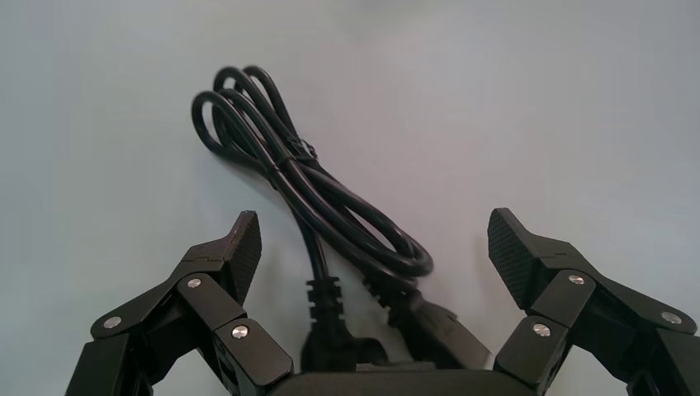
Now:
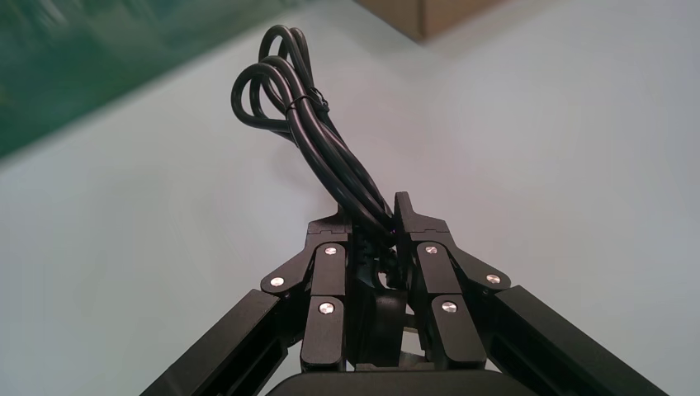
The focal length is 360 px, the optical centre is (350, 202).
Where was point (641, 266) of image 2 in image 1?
[519, 146]
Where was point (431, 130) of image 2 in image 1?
[342, 22]
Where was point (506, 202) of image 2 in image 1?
[405, 89]
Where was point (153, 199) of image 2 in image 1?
[27, 84]
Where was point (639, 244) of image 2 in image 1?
[521, 127]
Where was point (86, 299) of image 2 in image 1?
out of view
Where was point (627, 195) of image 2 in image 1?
[519, 84]
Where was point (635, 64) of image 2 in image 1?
out of view
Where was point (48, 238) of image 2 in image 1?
out of view
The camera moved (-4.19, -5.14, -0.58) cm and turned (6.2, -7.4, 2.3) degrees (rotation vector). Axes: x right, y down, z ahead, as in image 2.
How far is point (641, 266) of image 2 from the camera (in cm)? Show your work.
In image 1: (519, 146)
Lens distortion: small
Corrected for the turn = (519, 146) rotated by (-6.2, 7.4, -2.3) degrees = (575, 175)
Parallax in y = 175 - 266 = -91 px
Pixels from centre = 175 - 202 = -27 px
Depth = (focal length * move down - pixels from centre * move ahead) / parallax = (360 * (-5.14) - (-27) * (-0.58)) / (-91) = (-1850.4 - 15.66) / (-91) = -1866.06 / (-91) = 20.5 cm
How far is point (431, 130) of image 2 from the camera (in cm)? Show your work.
In image 1: (342, 22)
Lens distortion: small
Corrected for the turn = (342, 22) rotated by (-6.2, 7.4, -2.3) degrees = (382, 67)
Parallax in y = 67 - 130 = -63 px
Pixels from centre = 67 - 202 = -135 px
Depth = (focal length * move down - pixels from centre * move ahead) / parallax = (360 * (-5.14) - (-135) * (-0.58)) / (-63) = (-1850.4 - 78.3) / (-63) = -1928.7 / (-63) = 30.6 cm
